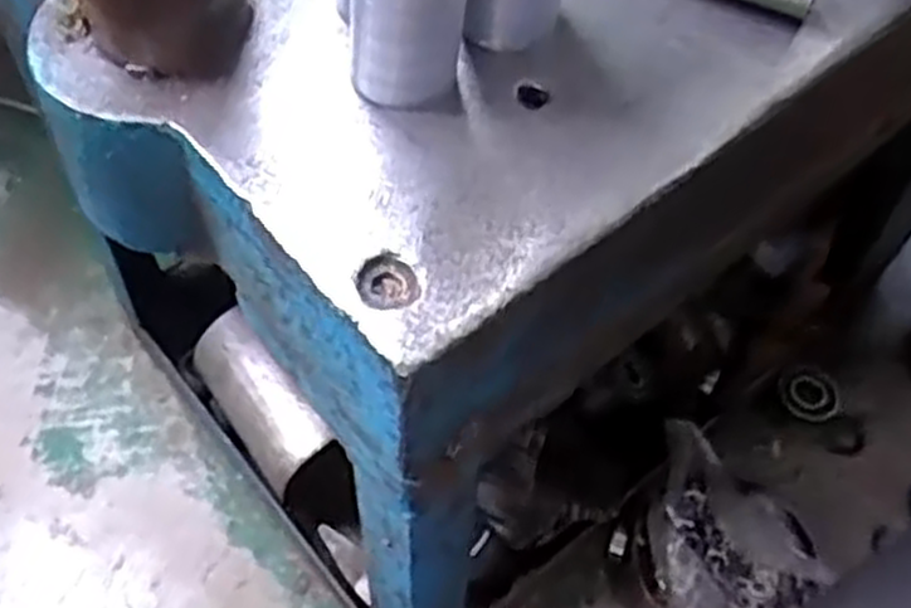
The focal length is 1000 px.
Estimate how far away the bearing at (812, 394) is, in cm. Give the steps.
Opposite edges: (777, 394), (839, 395)
Physical size ≈ 4.9 cm
Size in pixels = √((839 - 777)² + (395 - 394)²) = 62 px
Distance from the camera = focal length · physical size / size in pixels = 1000 · 4.9 / 62 = 79.0 cm
